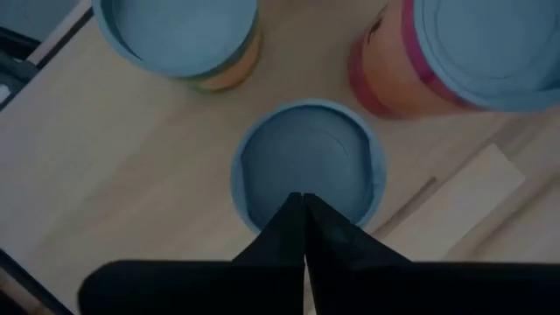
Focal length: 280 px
Input: Tell me if the tool tip is pointed at the can at (x=305, y=166) with no more than 2.4 cm of miss.
Output: Yep
Input: Quick check: fingertips to the can at (x=305, y=166), along the approach axis, how far?
Output: Approx. 1.6 cm
